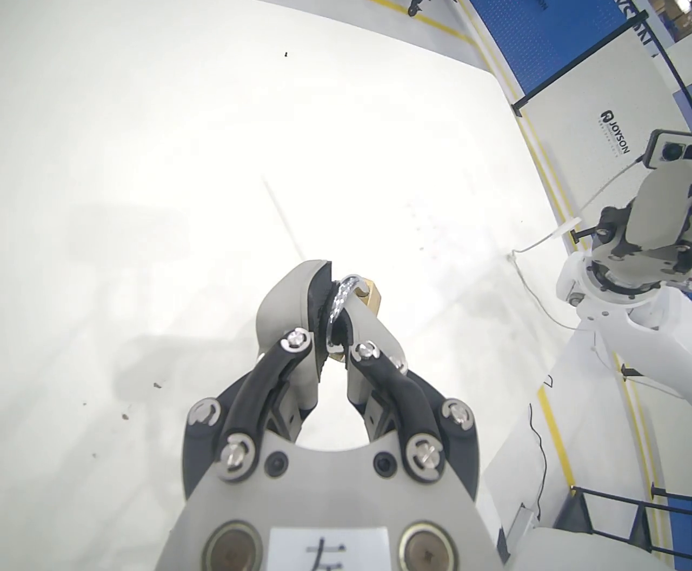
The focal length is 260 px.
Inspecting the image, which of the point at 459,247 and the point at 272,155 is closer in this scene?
the point at 272,155

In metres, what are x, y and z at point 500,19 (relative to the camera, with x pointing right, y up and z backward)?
(1.604, 2.597, -2.254)

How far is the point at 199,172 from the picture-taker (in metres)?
0.20

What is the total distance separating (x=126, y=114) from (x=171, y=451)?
23.8 cm

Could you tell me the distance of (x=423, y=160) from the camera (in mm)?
343

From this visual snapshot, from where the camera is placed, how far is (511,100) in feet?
8.15

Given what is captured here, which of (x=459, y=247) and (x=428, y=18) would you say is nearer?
(x=459, y=247)

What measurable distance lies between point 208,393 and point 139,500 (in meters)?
0.07

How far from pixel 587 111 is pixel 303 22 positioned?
3069 millimetres

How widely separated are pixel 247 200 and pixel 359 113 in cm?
18.9

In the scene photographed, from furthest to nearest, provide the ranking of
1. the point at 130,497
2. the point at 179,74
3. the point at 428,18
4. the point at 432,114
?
1. the point at 428,18
2. the point at 432,114
3. the point at 179,74
4. the point at 130,497

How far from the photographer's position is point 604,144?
6.638ft

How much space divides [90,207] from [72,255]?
0.109ft

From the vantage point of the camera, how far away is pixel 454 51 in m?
2.15

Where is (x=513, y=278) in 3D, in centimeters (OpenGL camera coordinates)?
(28.7, 1.2, -41.0)

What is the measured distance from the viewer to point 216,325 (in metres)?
0.18

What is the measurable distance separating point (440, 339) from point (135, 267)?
0.972ft

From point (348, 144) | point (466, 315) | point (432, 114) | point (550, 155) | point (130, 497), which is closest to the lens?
point (130, 497)

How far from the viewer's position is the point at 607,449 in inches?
81.30

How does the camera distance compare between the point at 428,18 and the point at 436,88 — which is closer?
the point at 436,88

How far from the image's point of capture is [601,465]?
1.94 metres

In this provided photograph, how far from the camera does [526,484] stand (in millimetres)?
1364

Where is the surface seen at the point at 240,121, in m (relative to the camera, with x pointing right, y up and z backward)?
(-0.085, 0.146, -0.223)
